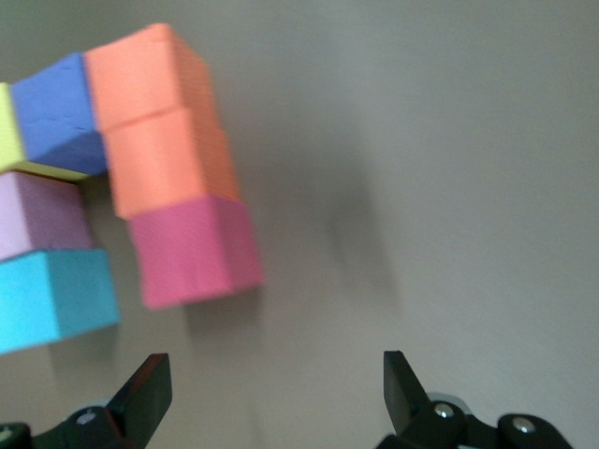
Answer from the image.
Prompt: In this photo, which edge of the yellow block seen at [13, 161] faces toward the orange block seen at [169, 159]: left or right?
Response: Right.

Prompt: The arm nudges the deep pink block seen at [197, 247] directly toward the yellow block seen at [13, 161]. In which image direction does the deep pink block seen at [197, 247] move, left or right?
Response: Left.

